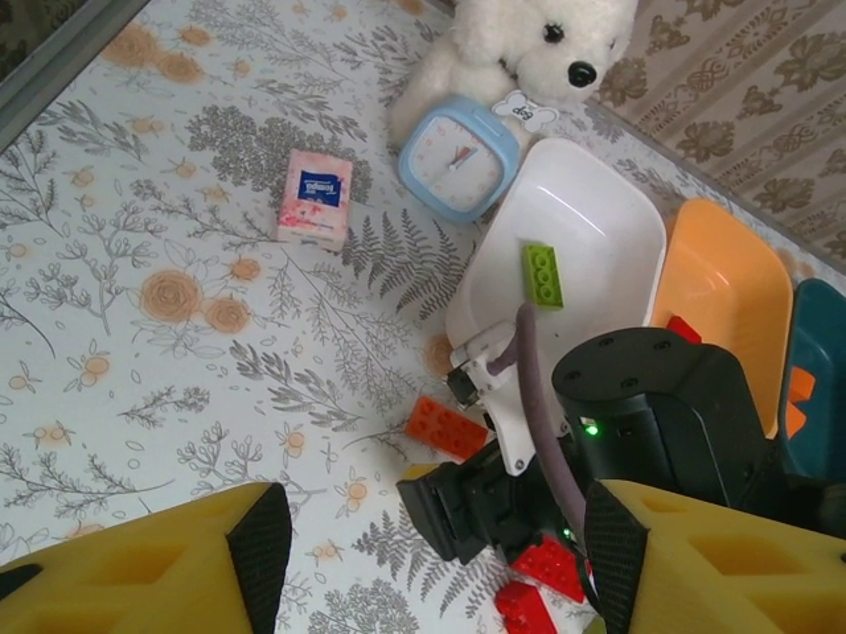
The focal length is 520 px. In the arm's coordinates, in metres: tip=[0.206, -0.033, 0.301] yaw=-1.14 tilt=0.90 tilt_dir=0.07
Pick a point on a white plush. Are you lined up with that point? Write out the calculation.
White plush: pixel (514, 40)
Going straight down, the gripper lands at: (259, 514)
Error right in the image ≈ 0.127 m
Error up in the image ≈ 0.316 m
Image right, in the arm's axes = (cos(yaw), sin(yaw)) = (cos(-1.14), sin(-1.14)) = (0.418, -0.909)
Image up, in the arm's axes = (-sin(yaw), cos(yaw)) = (0.909, 0.418)
Move = error right × image right + error up × image up = 0.127 × (0.418, -0.909) + 0.316 × (0.909, 0.418) = (0.340, 0.017) m
Target = tip + move = (0.206, -0.033) + (0.340, 0.017) = (0.546, -0.016) m
Length of the move = √(0.340² + 0.017²) = 0.340 m
Lined up (within 0.02 m)? 0.340 ≥ 0.02, so no
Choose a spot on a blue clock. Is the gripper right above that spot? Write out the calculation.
Blue clock: pixel (456, 159)
Going straight down, the gripper lands at: (259, 514)
Error right in the image ≈ 0.125 m
Error up in the image ≈ 0.278 m
Image right, in the arm's axes = (cos(yaw), sin(yaw)) = (cos(-1.14), sin(-1.14)) = (0.418, -0.909)
Image up, in the arm's axes = (-sin(yaw), cos(yaw)) = (0.909, 0.418)
Move = error right × image right + error up × image up = 0.125 × (0.418, -0.909) + 0.278 × (0.909, 0.418) = (0.305, 0.003) m
Target = tip + move = (0.206, -0.033) + (0.305, 0.003) = (0.511, -0.030) m
Length of the move = √(0.305² + 0.003²) = 0.305 m
Lined up (within 0.02 m)? 0.305 ≥ 0.02, so no
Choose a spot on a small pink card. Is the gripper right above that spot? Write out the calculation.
Small pink card: pixel (313, 198)
Going straight down, the gripper lands at: (259, 514)
Error right in the image ≈ 0.014 m
Error up in the image ≈ 0.230 m
Image right, in the arm's axes = (cos(yaw), sin(yaw)) = (cos(-1.14), sin(-1.14)) = (0.418, -0.909)
Image up, in the arm's axes = (-sin(yaw), cos(yaw)) = (0.909, 0.418)
Move = error right × image right + error up × image up = 0.014 × (0.418, -0.909) + 0.230 × (0.909, 0.418) = (0.215, 0.083) m
Target = tip + move = (0.206, -0.033) + (0.215, 0.083) = (0.421, 0.050) m
Length of the move = √(0.215² + 0.083²) = 0.230 m
Lined up (within 0.02 m)? 0.230 ≥ 0.02, so no
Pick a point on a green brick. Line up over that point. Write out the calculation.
Green brick: pixel (539, 274)
Going straight down, the gripper lands at: (259, 514)
Error right in the image ≈ 0.228 m
Error up in the image ≈ 0.208 m
Image right, in the arm's axes = (cos(yaw), sin(yaw)) = (cos(-1.14), sin(-1.14)) = (0.418, -0.909)
Image up, in the arm's axes = (-sin(yaw), cos(yaw)) = (0.909, 0.418)
Move = error right × image right + error up × image up = 0.228 × (0.418, -0.909) + 0.208 × (0.909, 0.418) = (0.284, -0.120) m
Target = tip + move = (0.206, -0.033) + (0.284, -0.120) = (0.490, -0.153) m
Length of the move = √(0.284² + (-0.120)²) = 0.308 m
Already lined up (within 0.02 m)? 0.308 ≥ 0.02, so no
